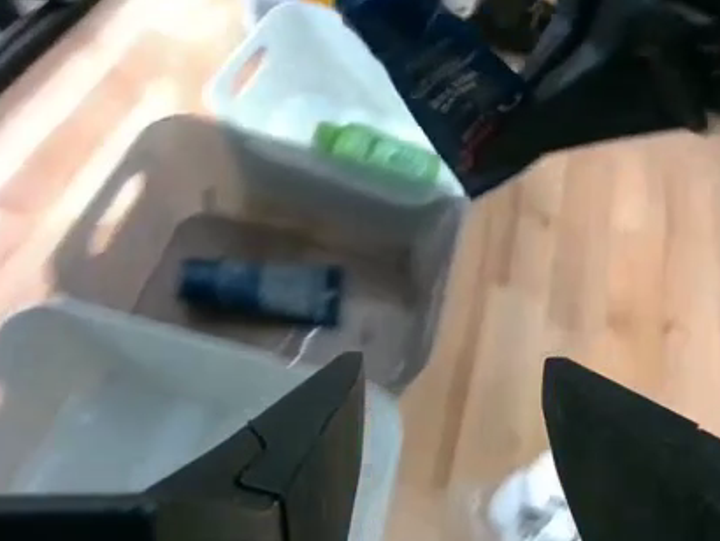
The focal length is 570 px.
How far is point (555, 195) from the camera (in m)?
0.473
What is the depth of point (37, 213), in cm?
38.8
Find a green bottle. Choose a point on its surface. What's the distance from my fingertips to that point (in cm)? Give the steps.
Where the fingertips would meet: pixel (456, 379), depth ≈ 11.0 cm
Green bottle: pixel (357, 143), depth ≈ 42.8 cm
Ahead = object depth - fingertip depth = 42.8 - 11.0 = 31.8 cm
Right of the fingertips ≈ -4.5 cm
Down from the fingertips ≈ -12.2 cm
Total distance = √(ahead² + right² + down²) = √(31.8² + (-4.5)² + (-12.2)²) = 34.4 cm
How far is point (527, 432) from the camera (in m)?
0.357
